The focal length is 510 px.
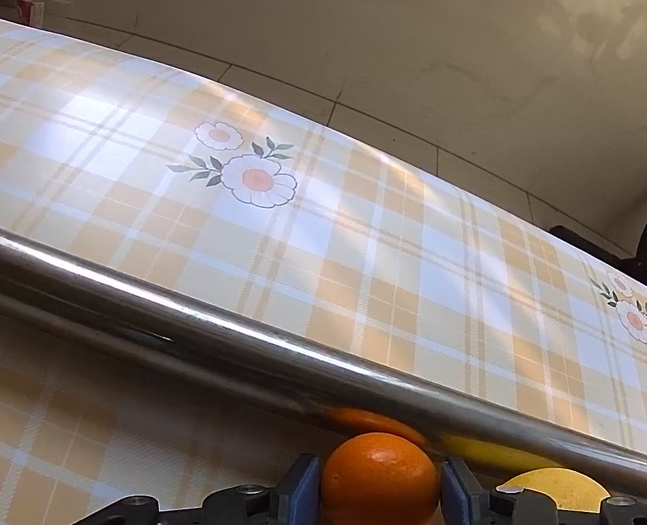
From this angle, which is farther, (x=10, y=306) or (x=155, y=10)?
(x=155, y=10)

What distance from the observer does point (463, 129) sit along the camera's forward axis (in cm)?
130.6

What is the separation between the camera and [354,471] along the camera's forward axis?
0.135m

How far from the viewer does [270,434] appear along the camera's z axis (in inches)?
6.81

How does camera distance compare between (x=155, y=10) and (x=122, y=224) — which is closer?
(x=122, y=224)

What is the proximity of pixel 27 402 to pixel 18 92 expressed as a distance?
0.627 ft

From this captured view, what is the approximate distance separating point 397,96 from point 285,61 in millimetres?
303

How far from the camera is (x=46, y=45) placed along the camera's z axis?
0.951ft

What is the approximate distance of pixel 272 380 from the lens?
16.6 cm

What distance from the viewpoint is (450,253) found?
0.916ft

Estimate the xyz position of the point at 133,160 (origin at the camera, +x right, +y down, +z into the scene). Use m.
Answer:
(-0.094, -0.053, 0.240)

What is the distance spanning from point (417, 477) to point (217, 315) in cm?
8.2

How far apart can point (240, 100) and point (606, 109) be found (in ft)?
3.933

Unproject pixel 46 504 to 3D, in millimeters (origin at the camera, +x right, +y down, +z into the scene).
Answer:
(-89, 71, 130)

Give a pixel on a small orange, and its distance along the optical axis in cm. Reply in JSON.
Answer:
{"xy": [380, 483], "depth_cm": 13.1}

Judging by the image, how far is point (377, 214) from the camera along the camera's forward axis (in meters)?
0.278

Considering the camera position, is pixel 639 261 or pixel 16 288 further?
pixel 639 261

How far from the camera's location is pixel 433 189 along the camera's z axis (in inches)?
12.59
